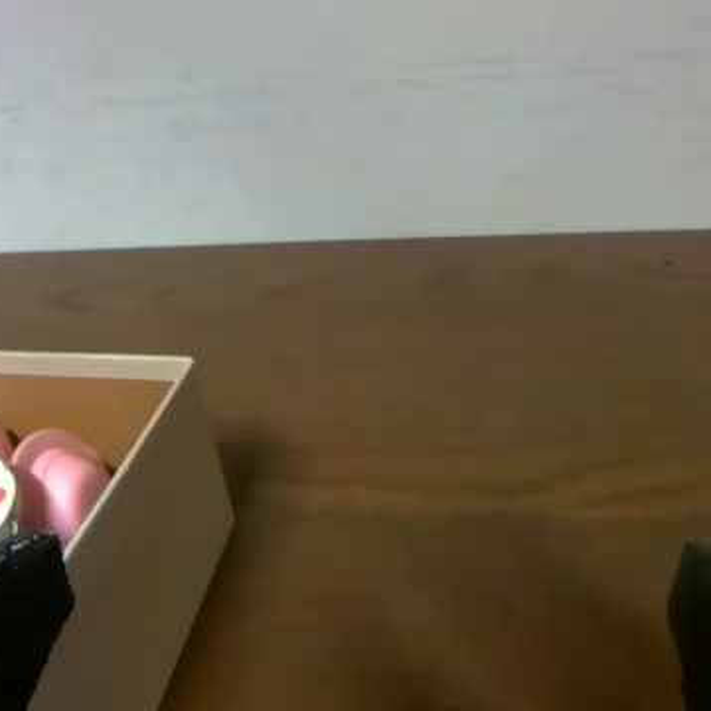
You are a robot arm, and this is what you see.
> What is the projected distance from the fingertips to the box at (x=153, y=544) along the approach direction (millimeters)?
Along where the gripper points, the separation between its tips and the box at (x=153, y=544) is 113 millimeters.
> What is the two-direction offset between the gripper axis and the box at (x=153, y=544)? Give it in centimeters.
To center the box at (x=153, y=544) on the tool axis, the gripper moves 7.7 centimeters to the left and 9.1 centimeters down.
